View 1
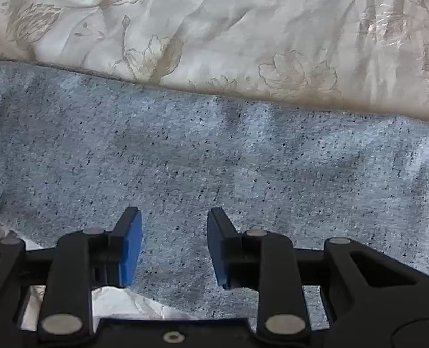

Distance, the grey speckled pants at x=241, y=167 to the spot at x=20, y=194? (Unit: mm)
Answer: Roughly 170 mm.
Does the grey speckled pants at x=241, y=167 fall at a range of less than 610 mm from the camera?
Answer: Yes.
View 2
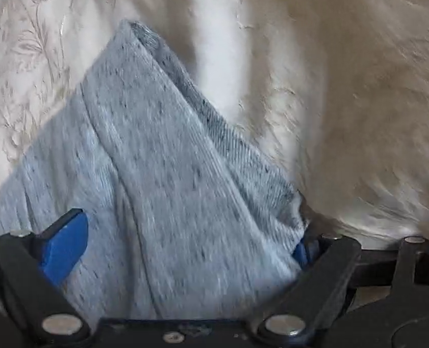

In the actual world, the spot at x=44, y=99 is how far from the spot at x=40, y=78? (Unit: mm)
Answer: Roughly 18 mm.
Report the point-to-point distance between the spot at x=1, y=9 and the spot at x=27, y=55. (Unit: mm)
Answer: Roughly 92 mm.
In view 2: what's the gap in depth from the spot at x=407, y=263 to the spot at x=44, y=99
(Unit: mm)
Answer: Roughly 149 mm.
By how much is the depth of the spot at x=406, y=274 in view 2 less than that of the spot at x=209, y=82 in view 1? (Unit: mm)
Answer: 218 mm.
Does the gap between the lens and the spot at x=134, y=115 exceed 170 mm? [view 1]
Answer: Yes.
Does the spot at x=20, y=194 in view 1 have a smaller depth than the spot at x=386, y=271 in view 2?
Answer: No.
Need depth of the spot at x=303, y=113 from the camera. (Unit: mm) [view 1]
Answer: Roughly 274 mm.
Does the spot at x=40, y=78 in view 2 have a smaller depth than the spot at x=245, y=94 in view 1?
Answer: Yes.
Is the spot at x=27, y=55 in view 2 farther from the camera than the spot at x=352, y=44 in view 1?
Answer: No.
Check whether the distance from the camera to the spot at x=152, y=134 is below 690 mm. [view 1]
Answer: Yes.
